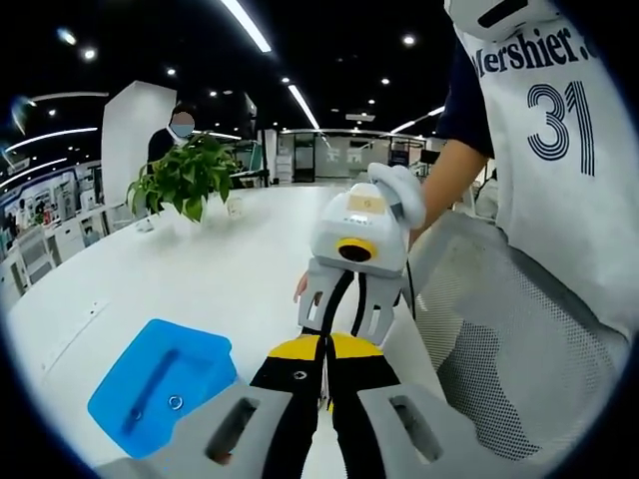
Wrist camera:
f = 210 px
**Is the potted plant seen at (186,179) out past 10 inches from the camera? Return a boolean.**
true

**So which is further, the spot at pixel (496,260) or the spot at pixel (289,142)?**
spot at pixel (289,142)

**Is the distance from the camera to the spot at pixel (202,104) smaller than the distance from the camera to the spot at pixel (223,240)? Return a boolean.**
false

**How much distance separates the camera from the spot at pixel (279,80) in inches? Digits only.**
120.8

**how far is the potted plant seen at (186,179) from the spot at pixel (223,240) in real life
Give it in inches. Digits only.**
8.4

